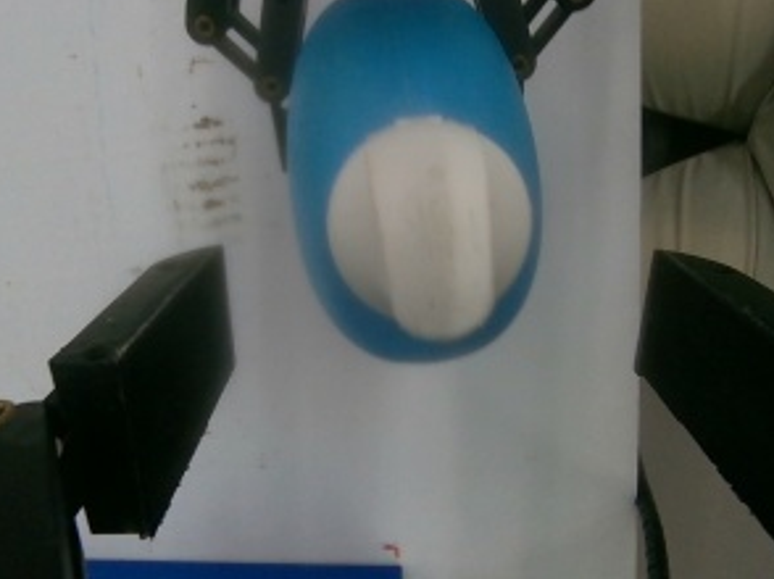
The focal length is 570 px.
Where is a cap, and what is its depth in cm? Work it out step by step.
Pixel: (433, 246)
Opposite edges: (345, 162), (510, 280)
Apparent size = sqrt((510 - 345)^2 + (280 - 162)^2) = 203 px
Physical size: about 3.4 cm
Distance = focal length * physical size / apparent size = 570 * 3.4 / 203 = 9.5 cm
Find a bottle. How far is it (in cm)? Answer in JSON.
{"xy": [414, 67], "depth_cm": 10.8}
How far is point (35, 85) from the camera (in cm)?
32.2
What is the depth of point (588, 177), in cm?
31.3
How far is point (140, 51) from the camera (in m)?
0.316
